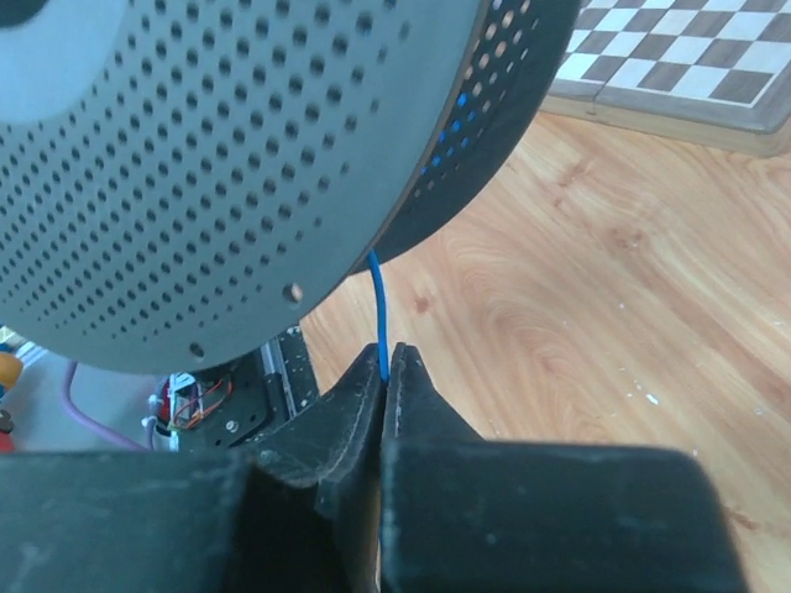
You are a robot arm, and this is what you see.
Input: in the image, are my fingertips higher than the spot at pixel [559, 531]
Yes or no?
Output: Yes
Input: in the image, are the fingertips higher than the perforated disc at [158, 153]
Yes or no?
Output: No
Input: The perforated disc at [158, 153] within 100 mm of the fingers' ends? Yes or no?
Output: Yes
